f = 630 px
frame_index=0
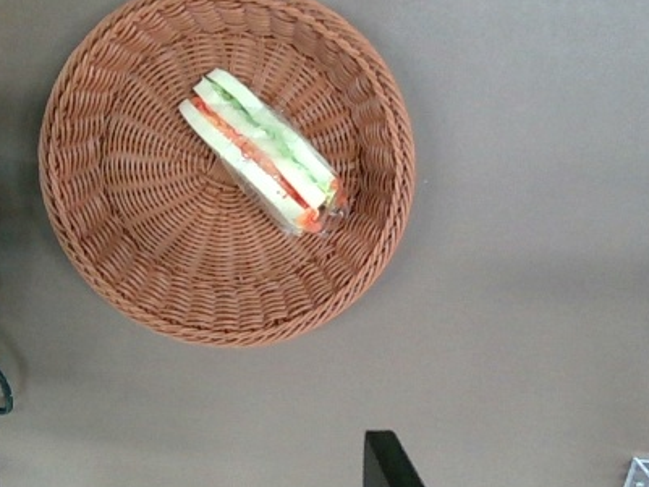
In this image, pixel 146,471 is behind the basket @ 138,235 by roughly ten centimetres.
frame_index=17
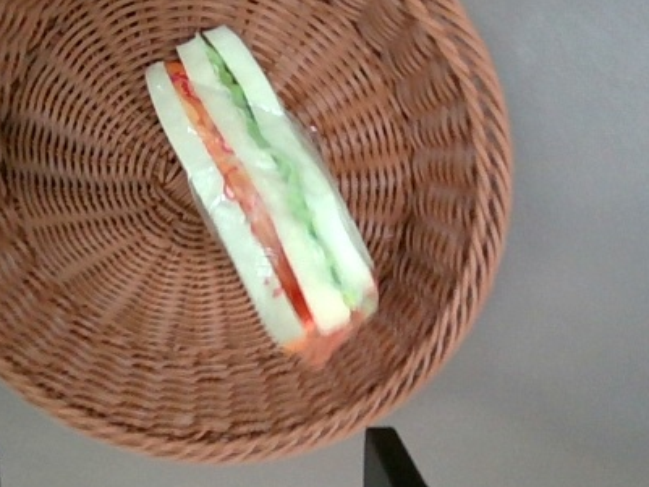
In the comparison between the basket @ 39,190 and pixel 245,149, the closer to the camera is pixel 245,149.
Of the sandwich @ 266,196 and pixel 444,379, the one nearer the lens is the sandwich @ 266,196.
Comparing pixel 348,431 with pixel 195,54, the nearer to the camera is pixel 195,54.
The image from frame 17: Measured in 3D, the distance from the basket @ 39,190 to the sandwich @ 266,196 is sixteen centimetres.
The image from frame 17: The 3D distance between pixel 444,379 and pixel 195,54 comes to twenty-four centimetres.
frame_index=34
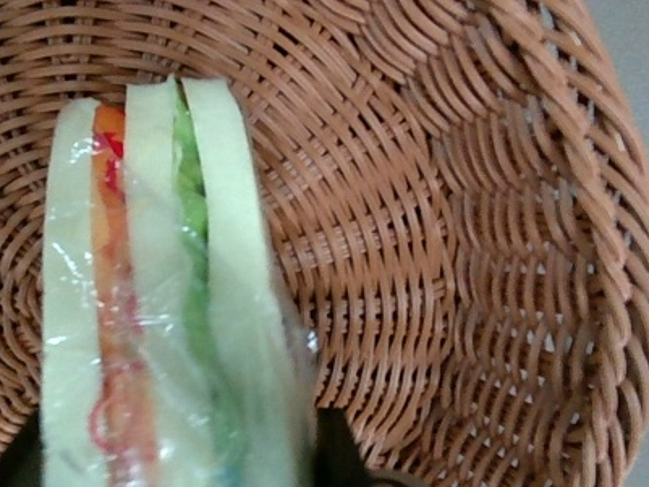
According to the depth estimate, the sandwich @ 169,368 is twelve centimetres from the camera.
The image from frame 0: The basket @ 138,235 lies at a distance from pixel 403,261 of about twenty-four centimetres.
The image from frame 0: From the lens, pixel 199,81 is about forty-nine centimetres away.
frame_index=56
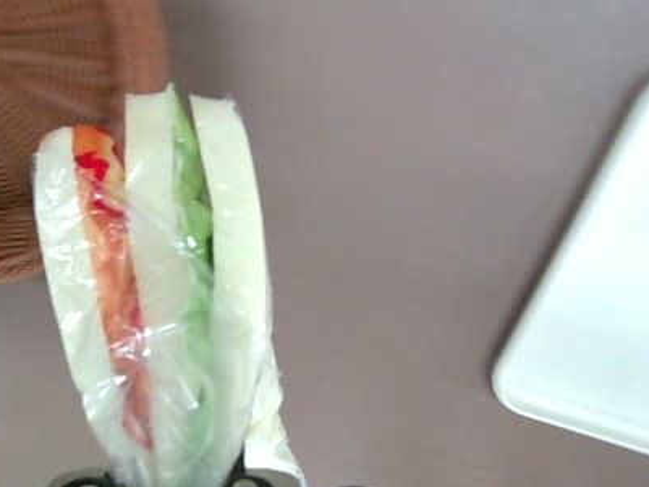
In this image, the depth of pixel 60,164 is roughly fourteen centimetres.
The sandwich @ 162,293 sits thirteen centimetres from the camera.
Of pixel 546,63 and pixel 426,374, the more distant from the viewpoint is pixel 426,374.
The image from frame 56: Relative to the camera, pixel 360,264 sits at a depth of forty-five centimetres.
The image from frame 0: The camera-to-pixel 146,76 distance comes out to forty-nine centimetres.
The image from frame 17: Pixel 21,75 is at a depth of thirty-one centimetres.
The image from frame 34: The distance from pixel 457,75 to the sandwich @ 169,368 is ten centimetres.
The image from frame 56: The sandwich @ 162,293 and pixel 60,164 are four centimetres apart.
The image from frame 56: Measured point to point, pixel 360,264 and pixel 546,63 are eighteen centimetres apart.
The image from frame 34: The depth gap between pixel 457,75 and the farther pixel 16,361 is four centimetres.
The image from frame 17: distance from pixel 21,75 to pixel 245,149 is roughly fourteen centimetres
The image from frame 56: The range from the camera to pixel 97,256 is fourteen centimetres.
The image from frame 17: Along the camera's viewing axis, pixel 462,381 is thirty-nine centimetres out.
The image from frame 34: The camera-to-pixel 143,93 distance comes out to fourteen centimetres.
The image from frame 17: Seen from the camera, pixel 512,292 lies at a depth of thirty-seven centimetres.
